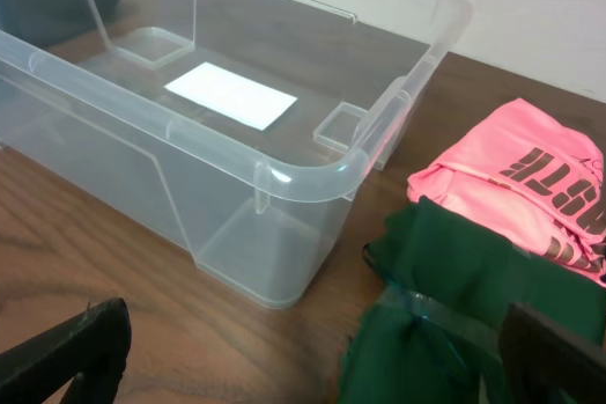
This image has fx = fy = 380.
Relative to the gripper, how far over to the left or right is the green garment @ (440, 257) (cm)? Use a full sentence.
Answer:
The lateral offset of the green garment from the gripper fingertips is 7.3 cm to the right.
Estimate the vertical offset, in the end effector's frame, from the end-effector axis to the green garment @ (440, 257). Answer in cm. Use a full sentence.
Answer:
The up/down move of the end effector in its own frame that lines it up with the green garment @ (440, 257) is 5.5 cm down.
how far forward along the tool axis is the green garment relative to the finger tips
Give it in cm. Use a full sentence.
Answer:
In the gripper's forward direction, the gap from the tips to the green garment measures 11.5 cm.
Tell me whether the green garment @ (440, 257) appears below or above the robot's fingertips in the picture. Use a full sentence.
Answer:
The green garment @ (440, 257) appears above the robot's fingertips in the picture.
